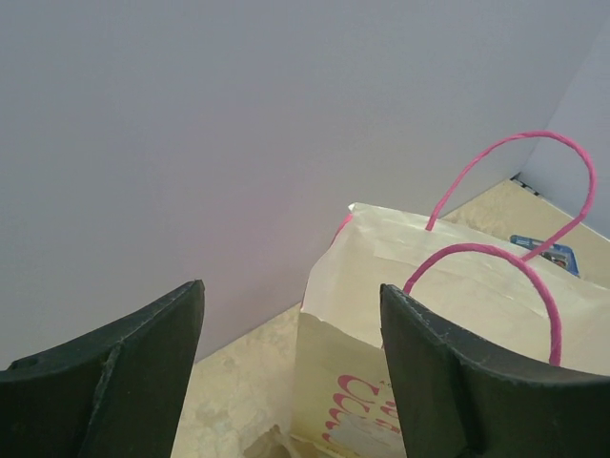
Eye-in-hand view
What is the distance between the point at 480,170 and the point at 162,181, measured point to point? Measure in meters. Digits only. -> 0.564
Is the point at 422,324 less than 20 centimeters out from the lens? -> Yep.
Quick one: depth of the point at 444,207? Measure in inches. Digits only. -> 26.4
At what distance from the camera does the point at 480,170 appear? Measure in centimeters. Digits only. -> 66.4
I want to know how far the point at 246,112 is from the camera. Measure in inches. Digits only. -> 12.1
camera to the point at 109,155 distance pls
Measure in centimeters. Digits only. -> 26.1
